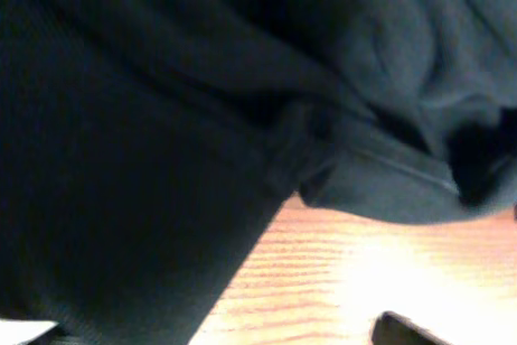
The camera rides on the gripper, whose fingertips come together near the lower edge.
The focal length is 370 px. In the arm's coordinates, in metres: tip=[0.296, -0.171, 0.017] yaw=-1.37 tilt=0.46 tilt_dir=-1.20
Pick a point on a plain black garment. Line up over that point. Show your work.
Plain black garment: pixel (101, 132)
Where the gripper would land: (190, 279)
Offset right in the image ≈ -0.021 m
Offset up in the image ≈ 0.047 m
Image right, in the arm's axes = (cos(yaw), sin(yaw)) = (cos(-1.37), sin(-1.37)) = (0.199, -0.980)
Image up, in the arm's axes = (-sin(yaw), cos(yaw)) = (0.980, 0.199)
Move = offset right · image right + offset up · image up = -0.021 · (0.199, -0.980) + 0.047 · (0.980, 0.199) = (0.042, 0.030) m
Target = tip + move = (0.296, -0.171) + (0.042, 0.030) = (0.338, -0.141) m
Distance to move = √(0.042² + 0.030²) = 0.052 m
Already lined up (within 0.02 m)? 0.052 ≥ 0.02, so no
